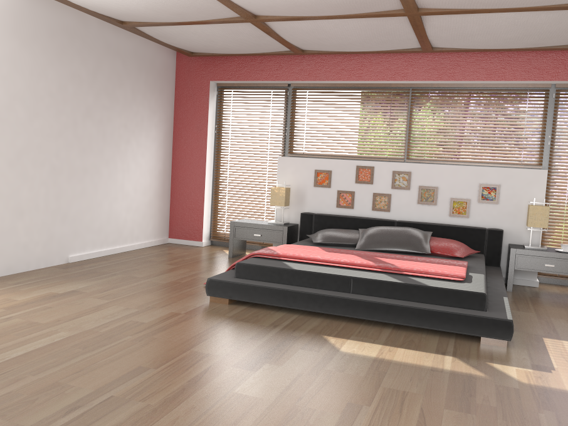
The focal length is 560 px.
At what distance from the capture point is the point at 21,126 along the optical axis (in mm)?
4793

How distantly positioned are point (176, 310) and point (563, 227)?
14.0ft

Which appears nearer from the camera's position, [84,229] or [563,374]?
[563,374]

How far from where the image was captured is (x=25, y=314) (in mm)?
3654

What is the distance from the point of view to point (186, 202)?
23.5 ft

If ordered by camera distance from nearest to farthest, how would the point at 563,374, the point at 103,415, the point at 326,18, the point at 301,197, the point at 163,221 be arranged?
the point at 103,415
the point at 563,374
the point at 326,18
the point at 301,197
the point at 163,221

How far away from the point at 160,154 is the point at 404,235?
10.7ft

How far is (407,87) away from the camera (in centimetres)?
637

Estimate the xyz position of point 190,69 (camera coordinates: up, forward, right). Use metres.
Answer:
(1.83, 7.04, -1.18)

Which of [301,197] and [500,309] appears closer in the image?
[500,309]

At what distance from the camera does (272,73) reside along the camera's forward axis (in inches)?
263

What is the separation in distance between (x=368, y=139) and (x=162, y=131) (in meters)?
2.55

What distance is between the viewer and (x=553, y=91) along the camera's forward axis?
19.3 feet

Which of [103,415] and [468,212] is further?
[468,212]

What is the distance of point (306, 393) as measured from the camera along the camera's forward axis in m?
2.66

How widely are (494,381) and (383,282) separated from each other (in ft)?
3.75

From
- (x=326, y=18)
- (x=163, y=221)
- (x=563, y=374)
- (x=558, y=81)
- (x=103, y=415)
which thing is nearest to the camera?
(x=103, y=415)

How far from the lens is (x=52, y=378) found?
2629 millimetres

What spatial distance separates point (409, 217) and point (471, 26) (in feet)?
7.10

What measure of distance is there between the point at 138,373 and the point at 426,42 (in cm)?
420

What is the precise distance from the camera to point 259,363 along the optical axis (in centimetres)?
303

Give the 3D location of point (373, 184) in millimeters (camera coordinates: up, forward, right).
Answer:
(320, 6260, 1001)

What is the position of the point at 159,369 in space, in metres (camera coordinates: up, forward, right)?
(-0.80, 2.84, -0.64)
